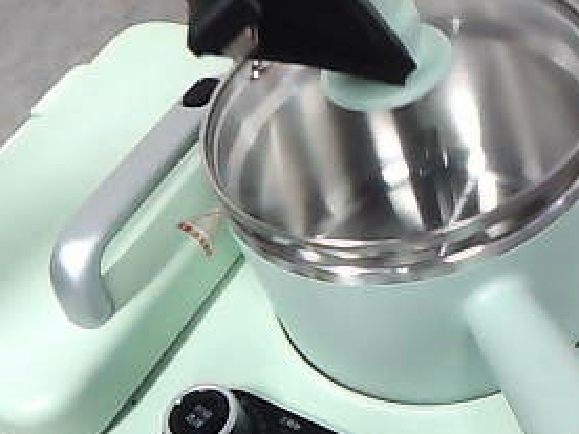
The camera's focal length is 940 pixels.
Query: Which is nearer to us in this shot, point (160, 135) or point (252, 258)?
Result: Looks like point (252, 258).
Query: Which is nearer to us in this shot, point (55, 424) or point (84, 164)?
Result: Looks like point (55, 424).
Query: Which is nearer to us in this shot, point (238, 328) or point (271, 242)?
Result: Looks like point (271, 242).
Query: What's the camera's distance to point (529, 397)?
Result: About 30.0 cm from the camera.
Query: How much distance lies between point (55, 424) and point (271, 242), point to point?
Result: They're about 13.4 cm apart.
